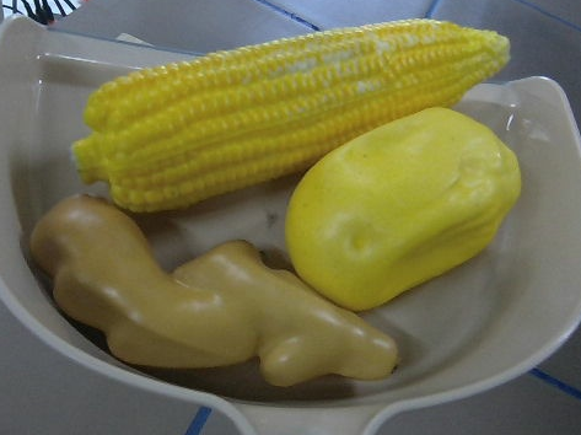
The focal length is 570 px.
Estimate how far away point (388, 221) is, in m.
0.192
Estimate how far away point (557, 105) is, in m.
0.231
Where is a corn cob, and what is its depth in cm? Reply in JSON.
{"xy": [198, 129], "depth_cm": 19.5}
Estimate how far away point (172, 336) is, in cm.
18.2
